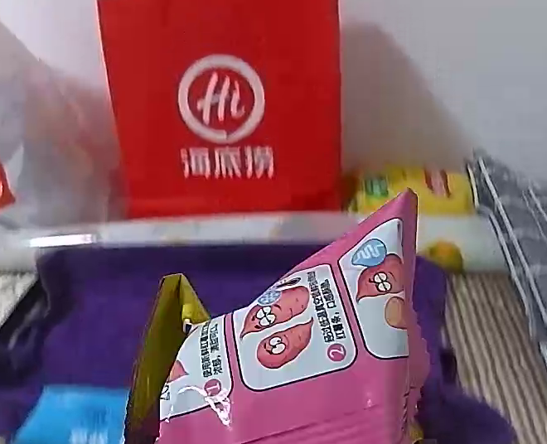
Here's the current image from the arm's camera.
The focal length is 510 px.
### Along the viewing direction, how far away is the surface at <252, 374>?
3.7 inches

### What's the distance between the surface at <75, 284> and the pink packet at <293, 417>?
16.5 inches

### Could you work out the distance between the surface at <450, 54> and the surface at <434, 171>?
5.8 inches

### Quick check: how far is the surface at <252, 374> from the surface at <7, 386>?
12.8 inches

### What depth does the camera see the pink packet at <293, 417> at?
3.5 inches

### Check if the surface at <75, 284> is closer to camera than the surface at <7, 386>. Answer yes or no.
no

